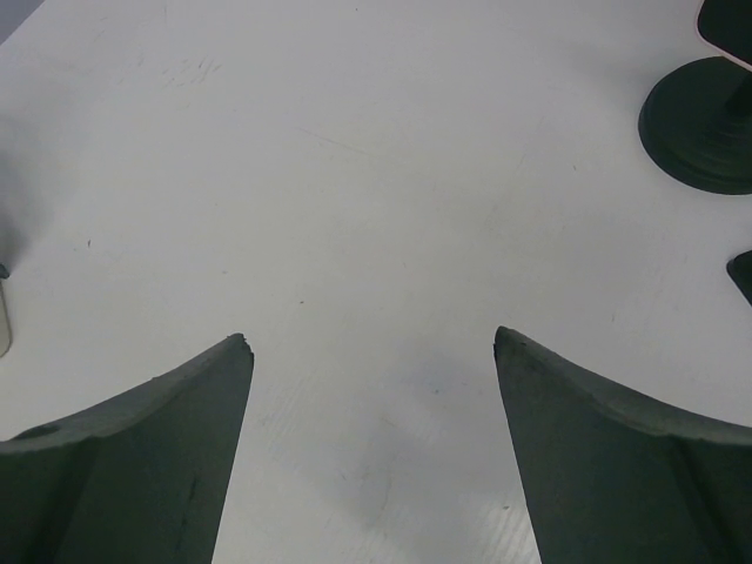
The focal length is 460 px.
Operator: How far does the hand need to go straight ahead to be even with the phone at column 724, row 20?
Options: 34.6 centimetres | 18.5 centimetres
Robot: 18.5 centimetres
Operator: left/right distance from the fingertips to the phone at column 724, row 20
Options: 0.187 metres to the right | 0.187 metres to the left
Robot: 0.187 metres to the right
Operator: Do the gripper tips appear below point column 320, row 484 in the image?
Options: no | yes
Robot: no
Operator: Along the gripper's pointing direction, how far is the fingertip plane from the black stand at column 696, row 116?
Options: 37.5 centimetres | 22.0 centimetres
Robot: 22.0 centimetres
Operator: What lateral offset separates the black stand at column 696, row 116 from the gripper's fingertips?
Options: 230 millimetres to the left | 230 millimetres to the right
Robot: 230 millimetres to the right
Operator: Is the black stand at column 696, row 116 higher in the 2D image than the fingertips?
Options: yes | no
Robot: yes
